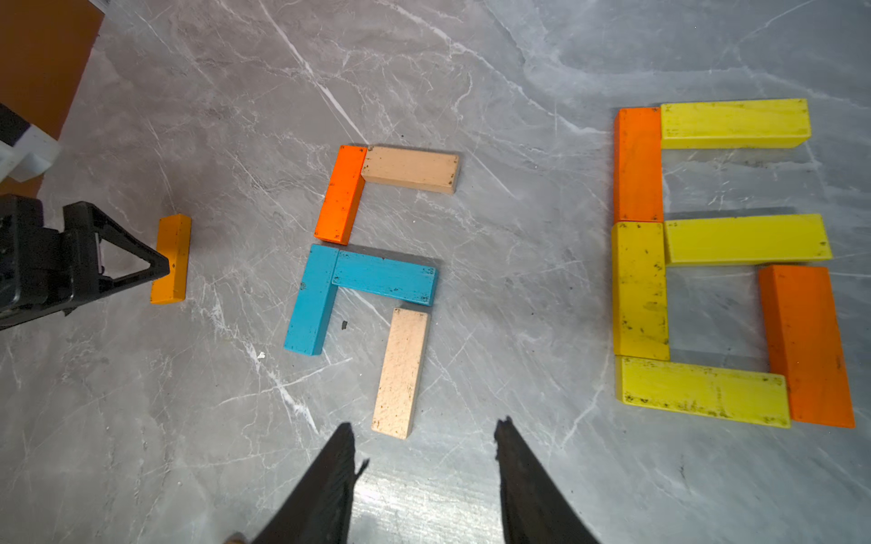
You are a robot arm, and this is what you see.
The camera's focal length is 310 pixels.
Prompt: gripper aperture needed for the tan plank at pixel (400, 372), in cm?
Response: 3.0

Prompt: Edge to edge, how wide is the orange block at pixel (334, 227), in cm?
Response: 3.3

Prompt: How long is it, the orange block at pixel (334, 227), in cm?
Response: 8.9

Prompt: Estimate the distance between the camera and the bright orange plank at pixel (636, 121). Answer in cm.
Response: 24.0

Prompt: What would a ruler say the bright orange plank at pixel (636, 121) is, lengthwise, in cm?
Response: 8.8

